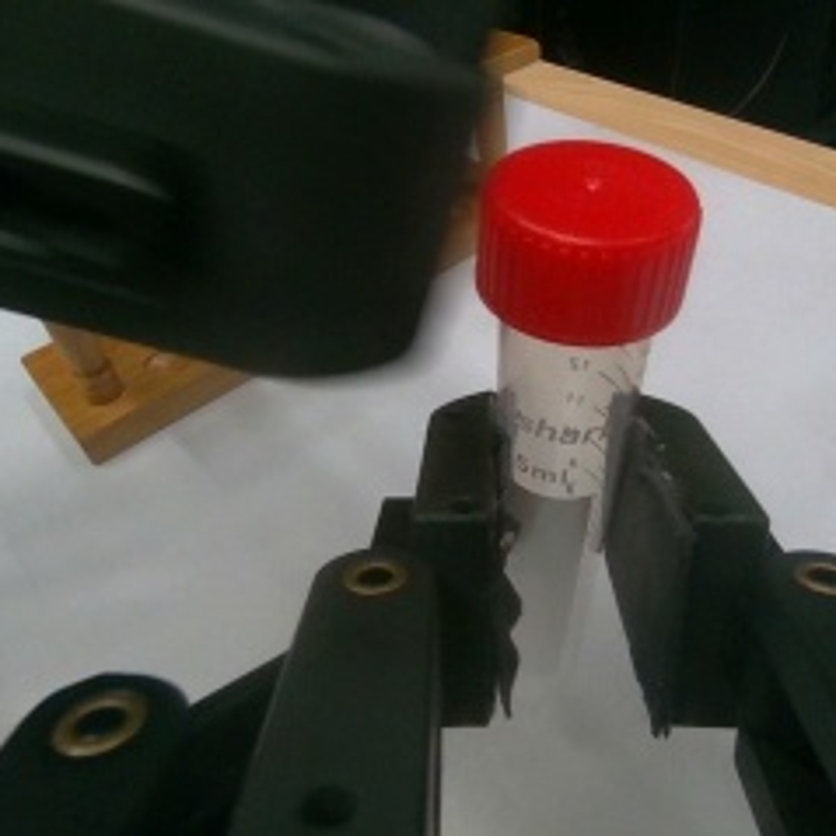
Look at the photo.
**How far away does the red cap at pixel x=589, y=225 sit from the point where this was shot? In millimeters, please. No need to be exact.**
roughly 56 millimeters

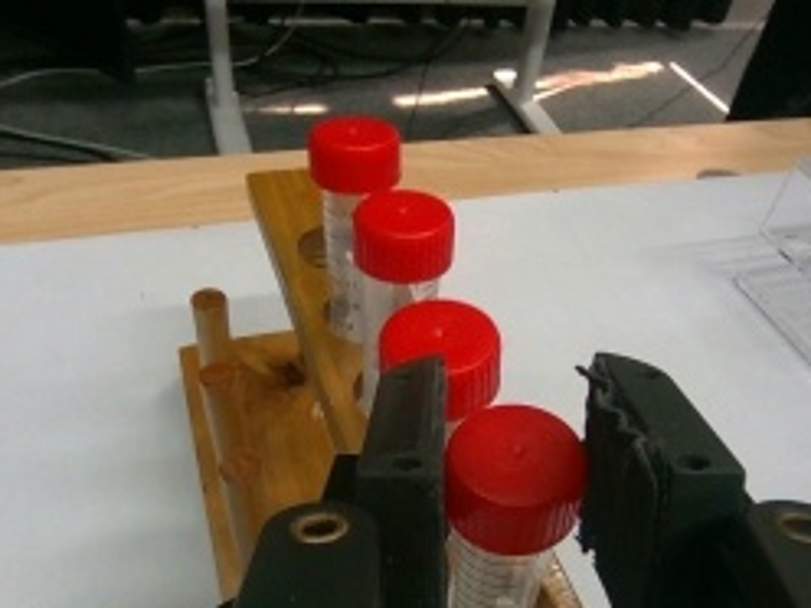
**How far away does the bright red cap at pixel x=351, y=142 sit from the point where this was shot? In millimeters, please. No need to be exact.**
roughly 158 millimeters

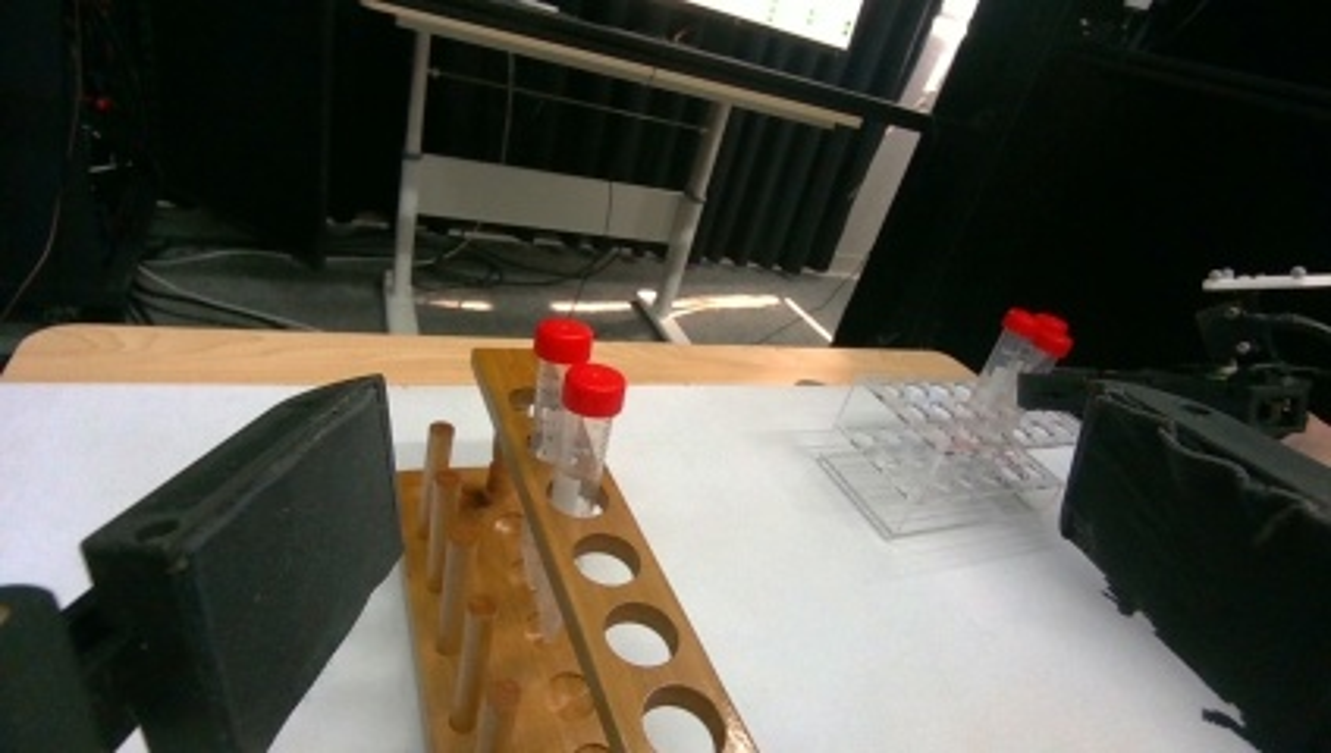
**How far away does the red cap at pixel x=594, y=384 sit from the point where this was shot? In millimeters, please. No need to be exact.**
roughly 225 millimeters

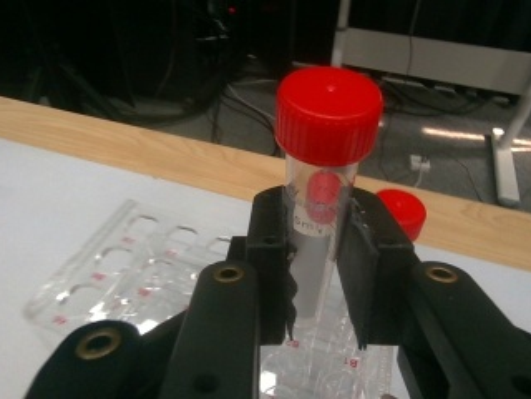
**How far away does the red cap at pixel x=329, y=98 sit from the point where this was shot? In millimeters, please. No need to be exact.**
roughly 57 millimeters

